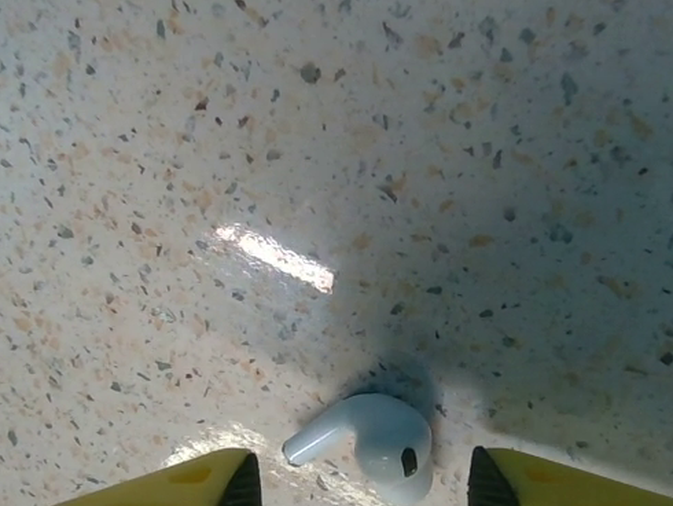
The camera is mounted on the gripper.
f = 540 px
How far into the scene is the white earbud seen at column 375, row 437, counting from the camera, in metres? 0.099
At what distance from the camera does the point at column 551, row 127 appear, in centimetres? 8.3
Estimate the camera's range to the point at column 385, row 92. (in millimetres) 90
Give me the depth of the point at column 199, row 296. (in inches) 4.6
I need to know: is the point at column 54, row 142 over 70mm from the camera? yes
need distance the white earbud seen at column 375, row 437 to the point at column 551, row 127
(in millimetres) 62
